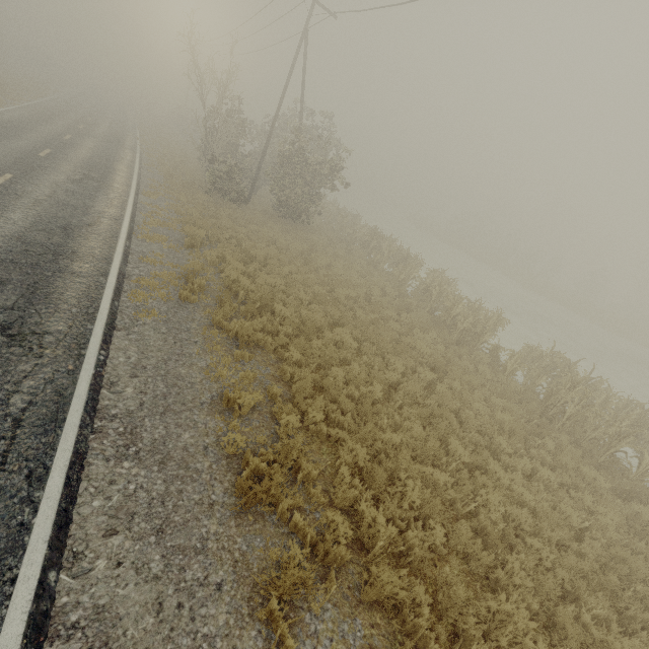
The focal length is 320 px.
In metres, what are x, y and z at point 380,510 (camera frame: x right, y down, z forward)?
(0.86, 2.84, 4.95)

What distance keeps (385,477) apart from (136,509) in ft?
13.0

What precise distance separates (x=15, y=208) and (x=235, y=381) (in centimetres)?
888

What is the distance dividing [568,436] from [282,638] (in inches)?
374

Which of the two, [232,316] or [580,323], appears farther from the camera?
[580,323]

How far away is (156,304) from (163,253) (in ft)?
11.9

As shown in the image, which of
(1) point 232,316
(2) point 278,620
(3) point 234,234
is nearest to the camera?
(2) point 278,620

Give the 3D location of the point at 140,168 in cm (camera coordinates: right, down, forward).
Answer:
(-1138, -962, 2006)

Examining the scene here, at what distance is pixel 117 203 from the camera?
13156 millimetres

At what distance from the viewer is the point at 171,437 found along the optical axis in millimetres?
5344

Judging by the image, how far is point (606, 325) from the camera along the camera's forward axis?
3472 cm

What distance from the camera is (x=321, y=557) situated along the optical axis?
4.51 metres

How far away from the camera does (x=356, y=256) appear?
21172 millimetres

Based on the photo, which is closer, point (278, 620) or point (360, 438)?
point (278, 620)

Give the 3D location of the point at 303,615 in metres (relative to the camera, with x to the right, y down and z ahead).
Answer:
(-0.23, 3.28, 3.66)

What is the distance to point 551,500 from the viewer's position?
7449 mm

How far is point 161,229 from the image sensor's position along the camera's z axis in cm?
1299

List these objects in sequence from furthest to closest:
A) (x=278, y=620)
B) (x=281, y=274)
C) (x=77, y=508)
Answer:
(x=281, y=274) > (x=77, y=508) > (x=278, y=620)
